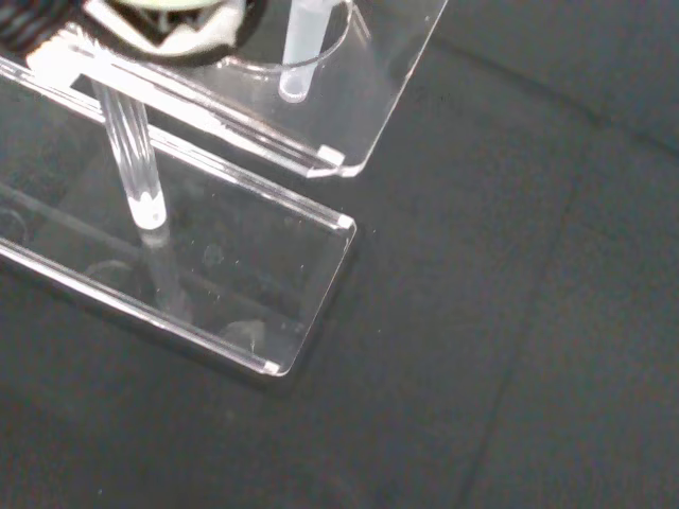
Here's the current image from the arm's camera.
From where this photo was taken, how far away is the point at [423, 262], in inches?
14.2
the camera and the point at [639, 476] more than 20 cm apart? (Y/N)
Y
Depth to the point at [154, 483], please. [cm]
29.5
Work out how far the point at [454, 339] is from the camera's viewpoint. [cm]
34.7
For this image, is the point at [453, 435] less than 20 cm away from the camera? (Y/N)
N
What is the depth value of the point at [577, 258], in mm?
379
